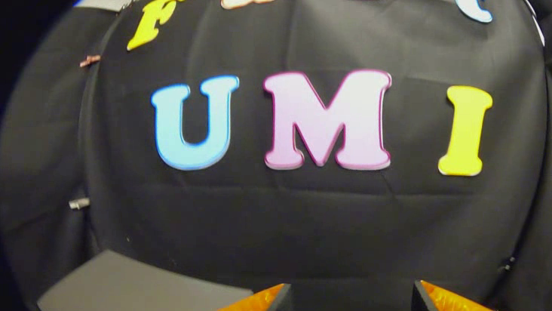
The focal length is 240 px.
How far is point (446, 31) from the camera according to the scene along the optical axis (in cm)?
38.5

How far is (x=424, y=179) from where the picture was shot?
416 millimetres

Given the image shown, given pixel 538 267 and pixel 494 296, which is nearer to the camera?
pixel 538 267

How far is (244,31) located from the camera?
508 millimetres

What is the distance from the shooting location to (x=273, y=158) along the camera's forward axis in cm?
49.7

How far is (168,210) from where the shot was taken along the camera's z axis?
58.9 cm

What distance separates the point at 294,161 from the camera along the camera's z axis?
48.5 cm

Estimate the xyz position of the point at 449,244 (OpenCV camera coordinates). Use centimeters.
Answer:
(37.3, 22.7, 40.2)

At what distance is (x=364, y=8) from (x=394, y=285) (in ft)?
2.48

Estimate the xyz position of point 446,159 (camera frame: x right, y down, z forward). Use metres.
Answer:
(0.335, 0.001, 0.400)

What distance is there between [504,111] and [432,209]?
0.32 metres

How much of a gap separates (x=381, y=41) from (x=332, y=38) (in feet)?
0.34

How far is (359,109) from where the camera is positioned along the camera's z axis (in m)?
0.45

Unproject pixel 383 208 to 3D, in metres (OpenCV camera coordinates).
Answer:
(0.213, 0.122, 0.442)

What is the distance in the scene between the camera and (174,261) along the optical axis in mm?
604

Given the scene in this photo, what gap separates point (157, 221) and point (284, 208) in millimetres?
390

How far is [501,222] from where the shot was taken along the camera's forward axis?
0.36m

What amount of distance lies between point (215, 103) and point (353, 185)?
36.5 centimetres

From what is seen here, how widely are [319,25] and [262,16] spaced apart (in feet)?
0.49
